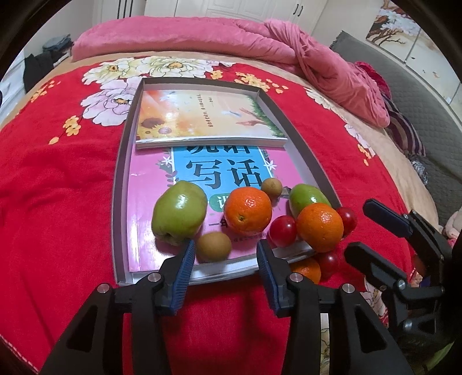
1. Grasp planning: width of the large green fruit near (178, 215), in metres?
It measures about 0.036 m.
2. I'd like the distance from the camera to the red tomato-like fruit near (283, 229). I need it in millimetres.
149 mm.
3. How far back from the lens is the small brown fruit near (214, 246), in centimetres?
Close to 12.0 cm.
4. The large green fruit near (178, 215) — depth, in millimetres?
118 mm from the camera.
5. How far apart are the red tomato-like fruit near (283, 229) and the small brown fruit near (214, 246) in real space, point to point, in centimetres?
That's roughly 6.5 cm.
